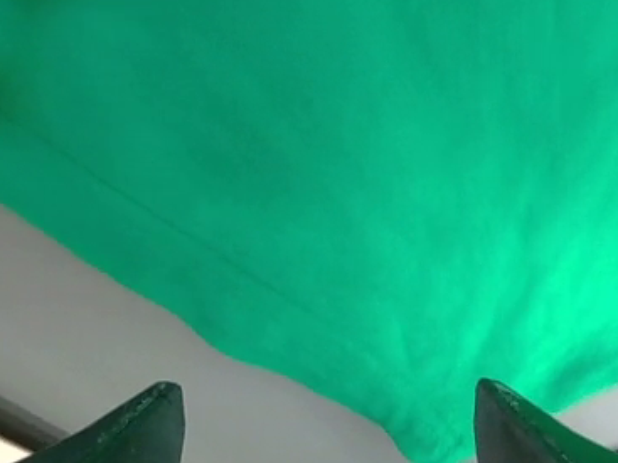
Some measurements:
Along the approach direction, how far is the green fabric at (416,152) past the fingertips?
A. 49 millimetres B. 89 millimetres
A

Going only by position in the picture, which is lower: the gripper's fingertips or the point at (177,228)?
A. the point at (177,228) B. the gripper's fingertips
B

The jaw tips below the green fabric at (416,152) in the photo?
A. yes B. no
A

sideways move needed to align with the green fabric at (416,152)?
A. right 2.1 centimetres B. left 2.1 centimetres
A

